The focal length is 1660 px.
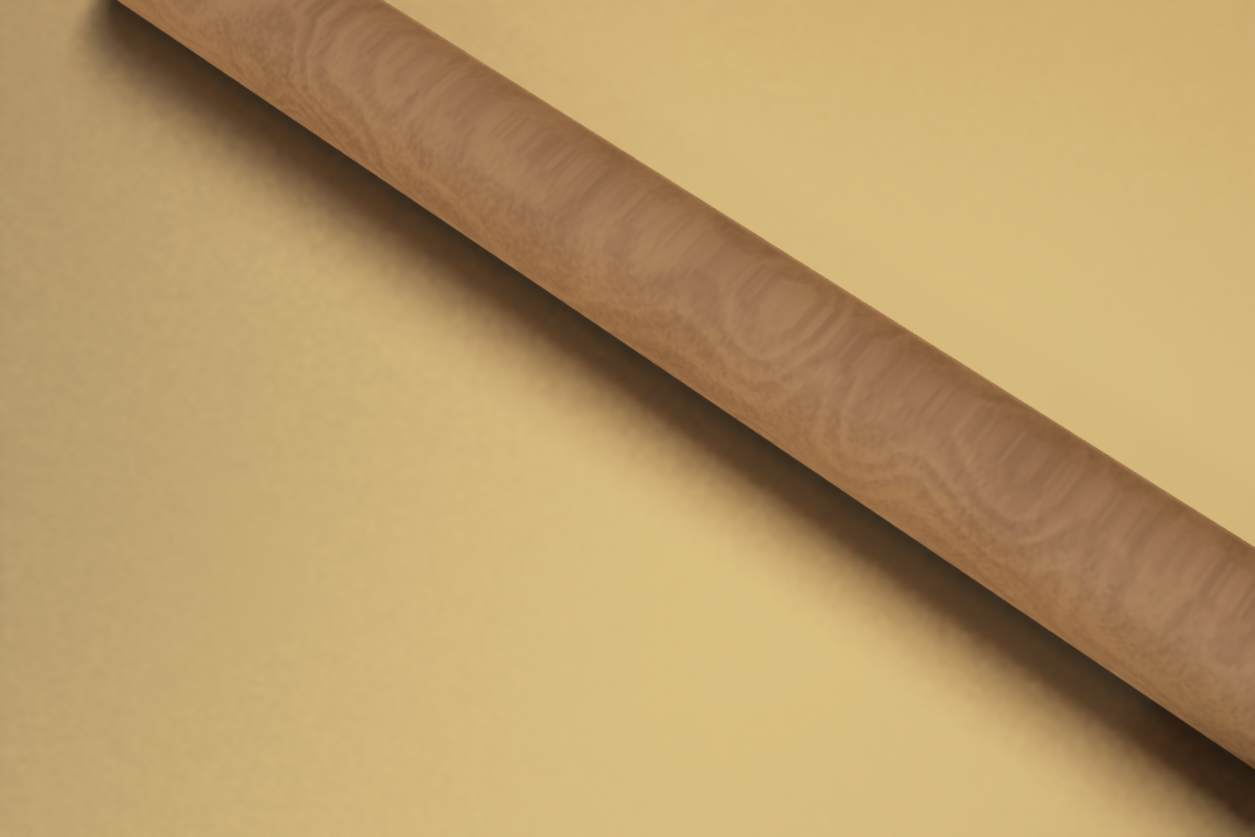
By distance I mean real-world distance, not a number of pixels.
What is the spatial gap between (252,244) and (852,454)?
0.356ft

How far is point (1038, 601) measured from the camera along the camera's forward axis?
22.6 centimetres

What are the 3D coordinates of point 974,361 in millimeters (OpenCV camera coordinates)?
(55, -9, 263)

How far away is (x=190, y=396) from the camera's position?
26.0 cm

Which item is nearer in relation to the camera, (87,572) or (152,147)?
(87,572)

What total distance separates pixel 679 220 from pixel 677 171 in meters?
0.040

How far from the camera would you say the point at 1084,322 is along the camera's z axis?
0.267 meters

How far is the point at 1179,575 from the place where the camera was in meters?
0.216

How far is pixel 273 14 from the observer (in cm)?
26.9

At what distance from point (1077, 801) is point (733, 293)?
85 mm

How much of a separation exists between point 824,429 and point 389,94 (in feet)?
0.288

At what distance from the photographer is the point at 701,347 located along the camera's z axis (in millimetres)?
242

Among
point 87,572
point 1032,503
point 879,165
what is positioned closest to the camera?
point 1032,503

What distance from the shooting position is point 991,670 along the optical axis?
0.236 metres

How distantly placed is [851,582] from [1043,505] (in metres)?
0.034

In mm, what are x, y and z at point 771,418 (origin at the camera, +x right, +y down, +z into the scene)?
(21, 0, 240)

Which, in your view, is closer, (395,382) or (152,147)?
(395,382)

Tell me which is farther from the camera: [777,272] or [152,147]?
[152,147]

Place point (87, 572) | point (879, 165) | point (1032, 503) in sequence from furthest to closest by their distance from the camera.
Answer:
point (879, 165) → point (87, 572) → point (1032, 503)

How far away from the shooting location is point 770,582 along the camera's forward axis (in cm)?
24.3

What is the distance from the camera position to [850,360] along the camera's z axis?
23.3 cm

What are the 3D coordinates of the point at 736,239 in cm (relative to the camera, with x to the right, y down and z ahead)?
(1.6, -2.6, 24.5)

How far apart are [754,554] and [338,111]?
3.82 inches
